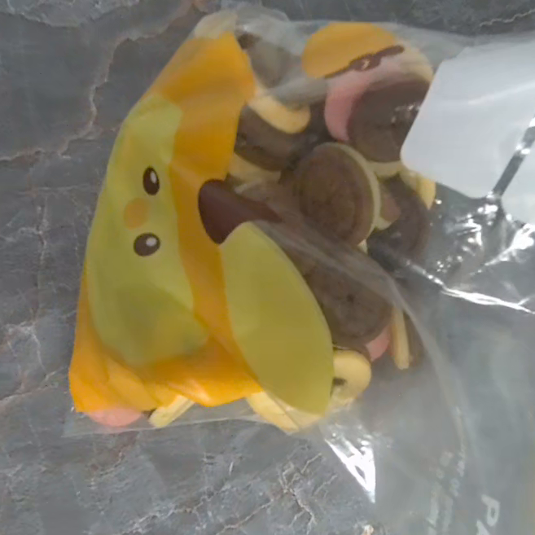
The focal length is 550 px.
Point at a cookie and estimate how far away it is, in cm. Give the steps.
Location: (338, 191)
Edge pixels: (304, 159), (373, 229)
Size in the image = sqrt((373 - 304)^2 + (229 - 159)^2) = 98 px
Actual size ≈ 2.7 cm
Depth = focal length * actual size / size in the image = 550 * 2.7 / 98 = 15.2 cm
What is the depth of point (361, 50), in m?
0.161
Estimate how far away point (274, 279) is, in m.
0.146
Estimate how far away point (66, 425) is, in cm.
20.3
